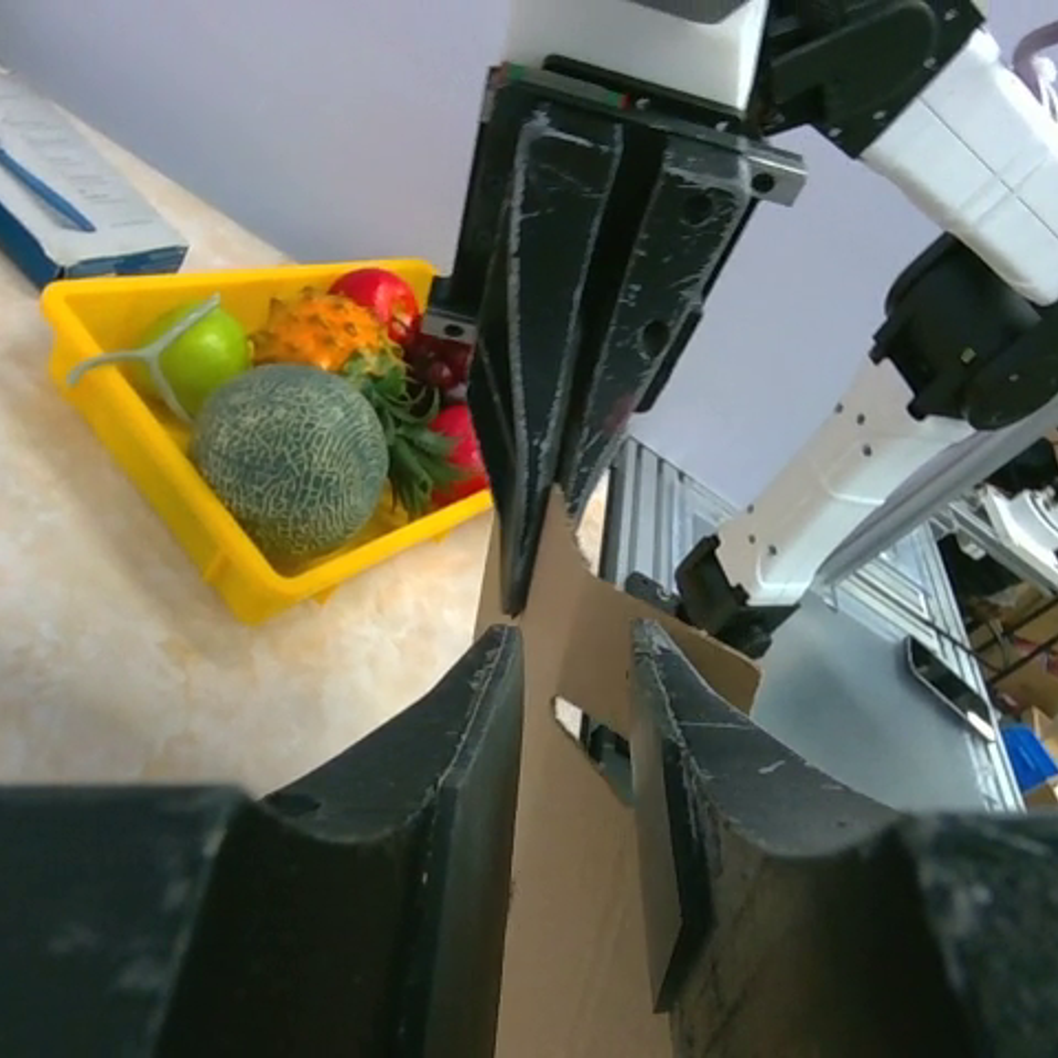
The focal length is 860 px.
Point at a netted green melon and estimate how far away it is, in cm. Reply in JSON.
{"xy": [287, 446], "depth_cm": 48.3}
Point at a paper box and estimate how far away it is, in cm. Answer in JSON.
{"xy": [38, 188], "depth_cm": 59.5}
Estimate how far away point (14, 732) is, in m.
0.41
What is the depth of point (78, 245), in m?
0.58
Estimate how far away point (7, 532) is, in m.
0.47
